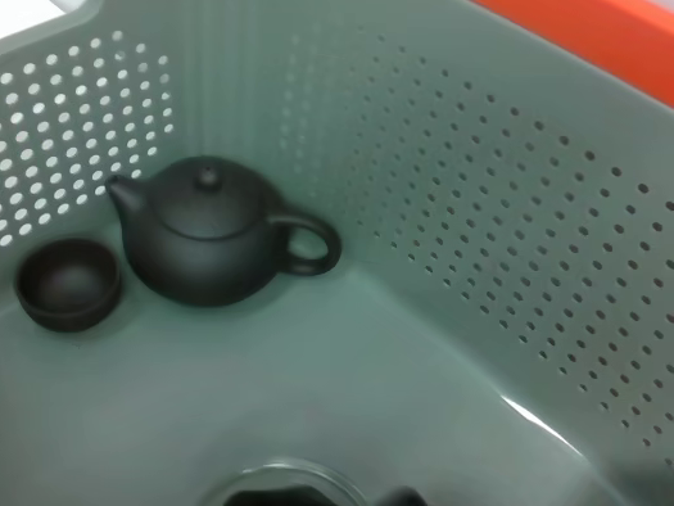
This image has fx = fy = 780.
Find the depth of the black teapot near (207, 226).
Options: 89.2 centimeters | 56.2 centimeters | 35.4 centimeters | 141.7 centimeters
35.4 centimeters
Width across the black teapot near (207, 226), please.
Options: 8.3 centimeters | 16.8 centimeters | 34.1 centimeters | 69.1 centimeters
8.3 centimeters
